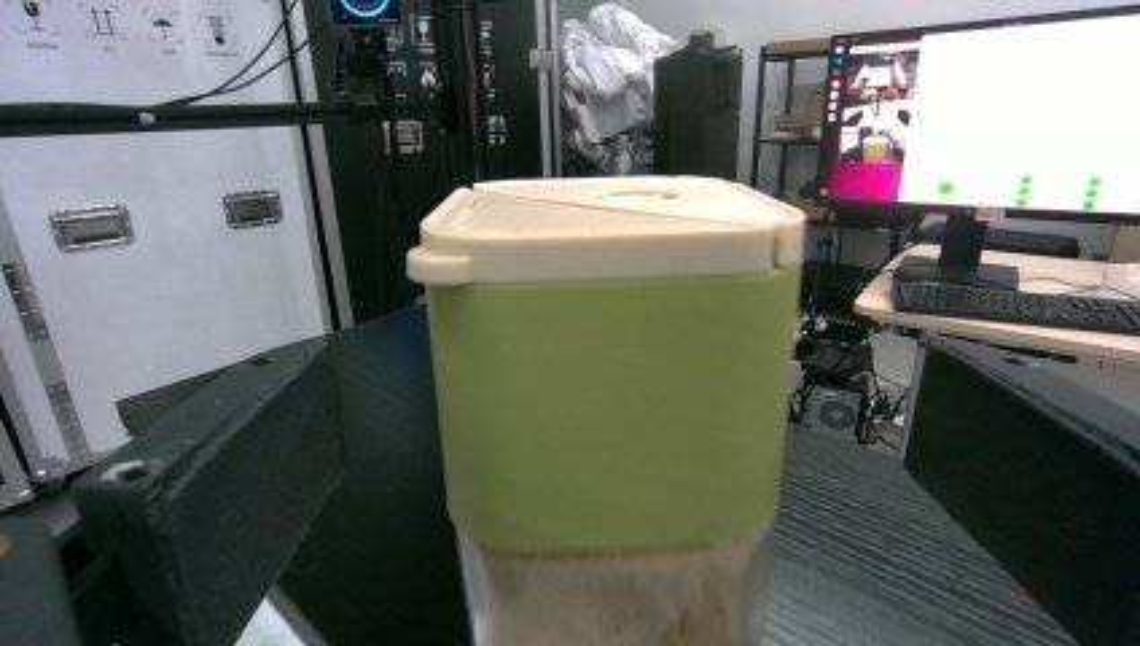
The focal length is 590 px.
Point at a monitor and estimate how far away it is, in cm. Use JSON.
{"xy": [982, 122], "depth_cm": 110.8}
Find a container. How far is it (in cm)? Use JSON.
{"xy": [611, 283], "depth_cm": 7.9}
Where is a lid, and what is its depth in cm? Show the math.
Location: (622, 227)
Edge pixels: (424, 234), (803, 222)
Size in pixels = sqrt((803 - 424)^2 + (234 - 222)^2) = 379 px
Physical size ≈ 5.3 cm
Depth = focal length * physical size / size in pixels = 590 * 5.3 / 379 = 8.3 cm
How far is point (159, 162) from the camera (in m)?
1.56
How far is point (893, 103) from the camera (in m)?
1.19
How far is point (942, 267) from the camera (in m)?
1.27
